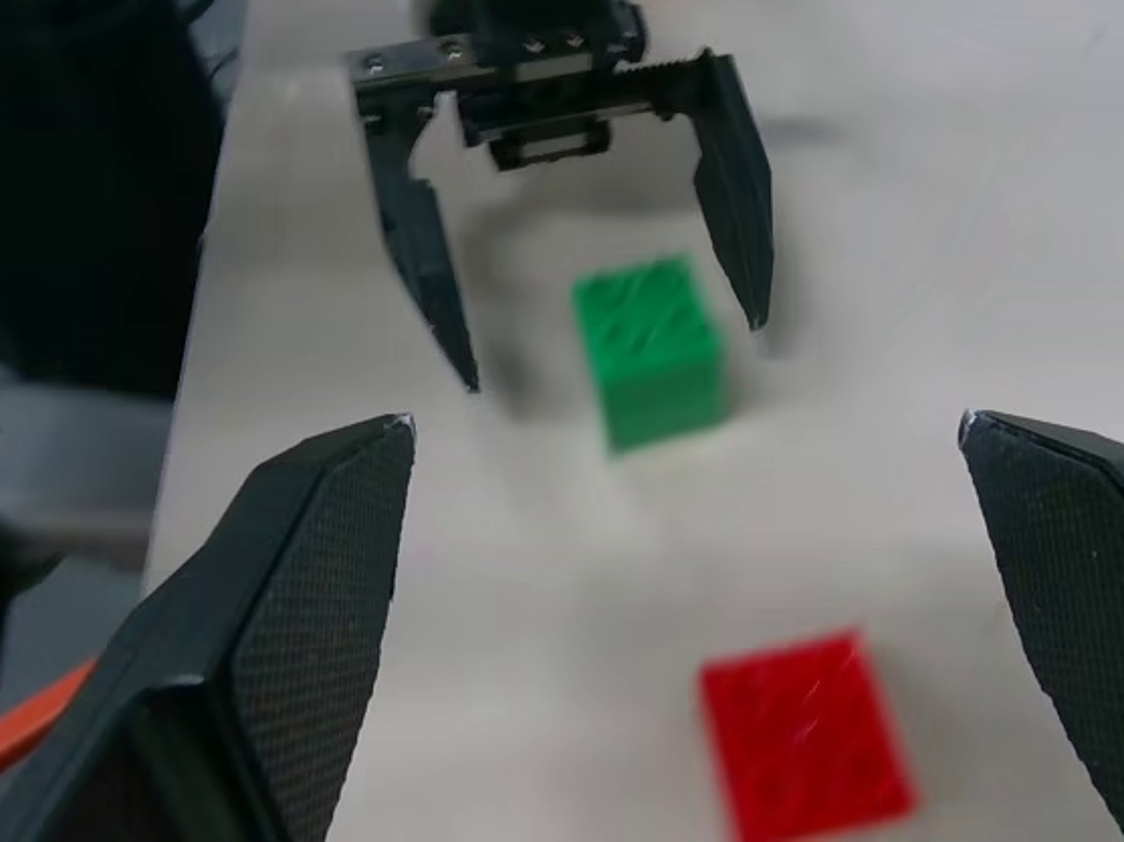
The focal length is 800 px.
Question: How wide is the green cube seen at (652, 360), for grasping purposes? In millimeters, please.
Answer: Roughly 31mm.

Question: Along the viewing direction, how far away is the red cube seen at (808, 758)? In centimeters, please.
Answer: Close to 13.6cm.

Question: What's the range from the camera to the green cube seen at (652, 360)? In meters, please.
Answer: About 0.185m from the camera.

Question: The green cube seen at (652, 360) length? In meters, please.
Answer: Around 0.044m long.

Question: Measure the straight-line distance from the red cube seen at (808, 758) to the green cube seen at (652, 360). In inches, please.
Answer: Somewhere around 3.4in.

